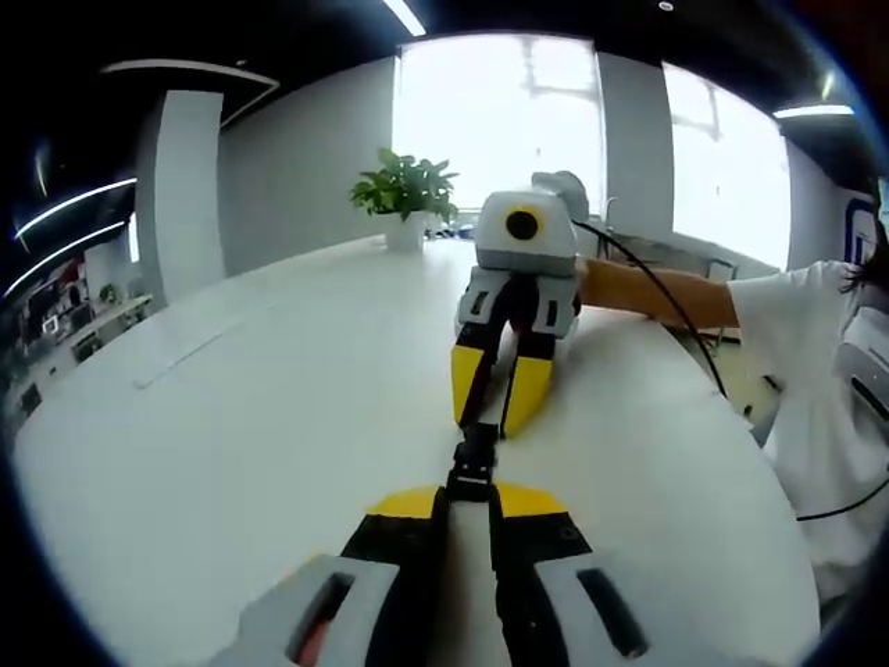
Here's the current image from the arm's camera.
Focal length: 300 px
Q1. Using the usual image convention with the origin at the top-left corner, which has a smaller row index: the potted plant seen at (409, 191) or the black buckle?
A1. the potted plant

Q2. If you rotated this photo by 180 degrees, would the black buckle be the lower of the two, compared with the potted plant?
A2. no

